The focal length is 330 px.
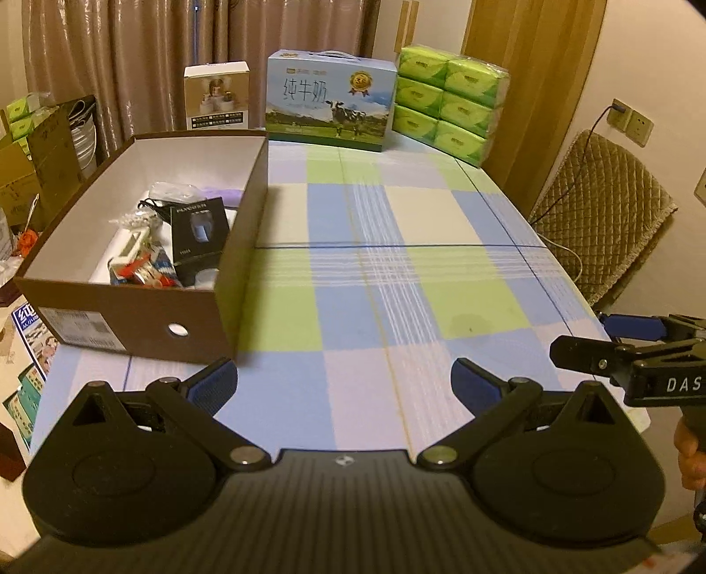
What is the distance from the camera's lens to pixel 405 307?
15.76 inches

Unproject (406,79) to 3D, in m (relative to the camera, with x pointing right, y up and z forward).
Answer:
(0.152, 0.490, 0.689)

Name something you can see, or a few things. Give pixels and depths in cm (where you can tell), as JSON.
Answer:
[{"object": "crinkled clear bag", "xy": [169, 191]}, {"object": "flat black carton", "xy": [199, 236], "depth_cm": 37.6}]

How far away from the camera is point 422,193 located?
59.8cm

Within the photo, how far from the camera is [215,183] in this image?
1.675 feet

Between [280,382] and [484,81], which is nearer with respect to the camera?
[280,382]

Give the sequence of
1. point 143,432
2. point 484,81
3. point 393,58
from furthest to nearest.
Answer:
1. point 393,58
2. point 484,81
3. point 143,432

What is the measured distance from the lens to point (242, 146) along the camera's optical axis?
0.469 meters

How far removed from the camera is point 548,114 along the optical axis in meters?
0.799

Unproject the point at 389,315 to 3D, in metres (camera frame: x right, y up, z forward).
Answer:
(0.054, -0.042, 0.389)

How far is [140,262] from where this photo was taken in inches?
13.13

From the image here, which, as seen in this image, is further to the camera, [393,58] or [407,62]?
[393,58]

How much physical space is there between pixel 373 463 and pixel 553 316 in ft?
1.546

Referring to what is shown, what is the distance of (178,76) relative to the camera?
1164mm

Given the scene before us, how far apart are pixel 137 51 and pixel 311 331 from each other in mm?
1555

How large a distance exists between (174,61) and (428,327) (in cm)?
153.6

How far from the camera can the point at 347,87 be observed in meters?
0.592

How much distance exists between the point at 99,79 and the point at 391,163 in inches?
56.11
